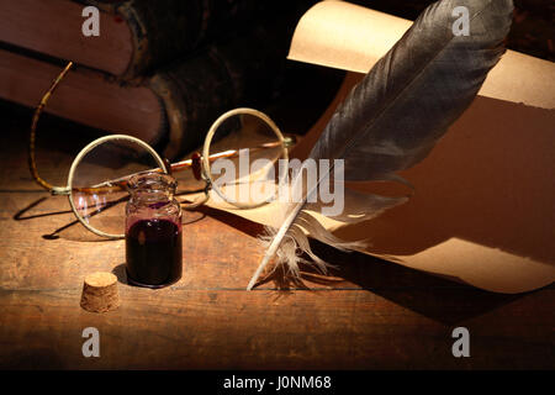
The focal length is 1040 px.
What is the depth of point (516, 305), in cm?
45.8
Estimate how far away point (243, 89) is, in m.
0.620
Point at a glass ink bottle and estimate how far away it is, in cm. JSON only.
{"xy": [153, 231], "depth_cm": 45.7}
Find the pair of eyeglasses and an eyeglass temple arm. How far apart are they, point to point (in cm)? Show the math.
Pair of eyeglasses: pixel (196, 174), depth ≈ 52.2 cm
Eyeglass temple arm: pixel (35, 131), depth ≈ 52.6 cm
Offset across the image ≈ 8.5 cm
Depth offset = 52.6 - 52.2 = 0.4 cm
Total distance = √(offset across the image² + depth offset²) = √(8.5² + 0.4²) = 8.5 cm
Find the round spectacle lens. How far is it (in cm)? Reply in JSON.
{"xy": [107, 182], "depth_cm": 52.5}
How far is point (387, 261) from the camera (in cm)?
48.5
